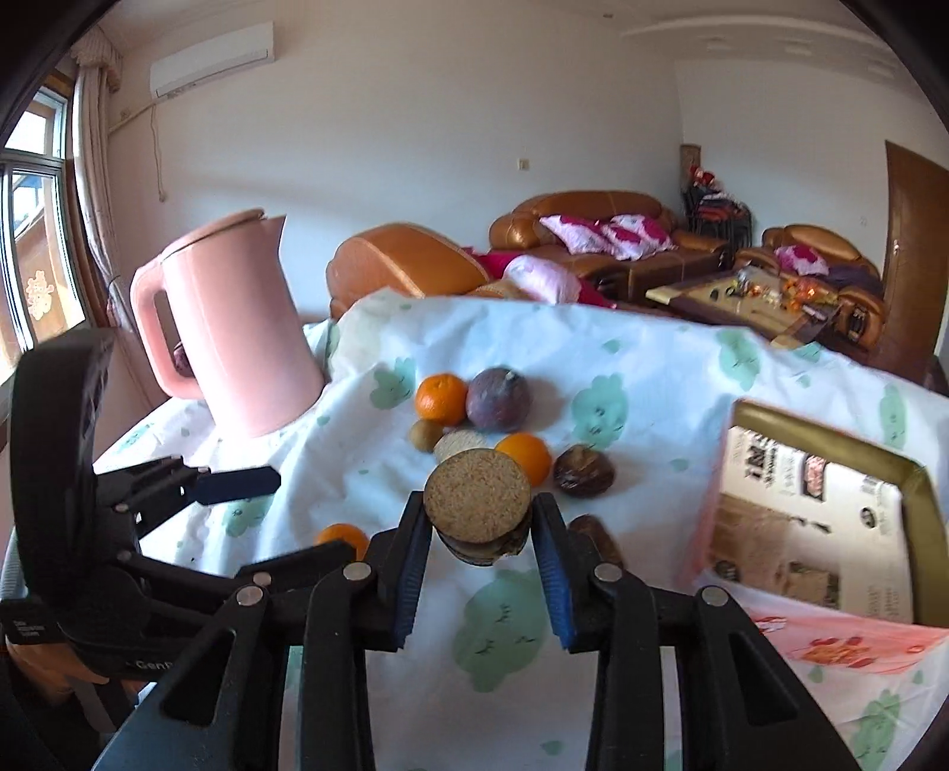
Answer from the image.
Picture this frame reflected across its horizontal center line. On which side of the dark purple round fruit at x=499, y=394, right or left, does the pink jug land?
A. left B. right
A. left
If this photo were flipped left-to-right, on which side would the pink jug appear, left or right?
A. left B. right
B. right
